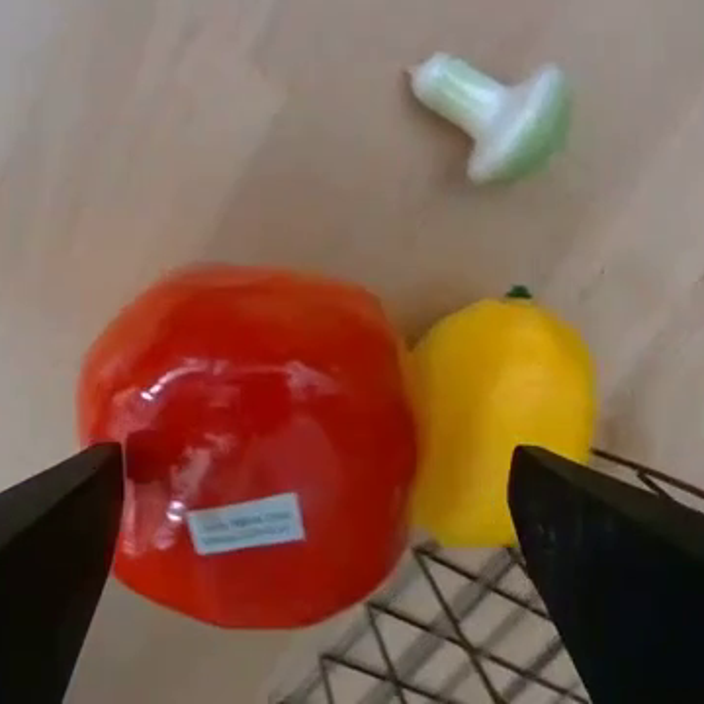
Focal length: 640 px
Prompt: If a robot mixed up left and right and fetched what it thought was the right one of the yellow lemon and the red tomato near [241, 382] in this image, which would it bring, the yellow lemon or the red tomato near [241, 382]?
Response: the red tomato

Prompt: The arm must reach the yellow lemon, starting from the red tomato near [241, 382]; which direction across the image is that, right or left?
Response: right

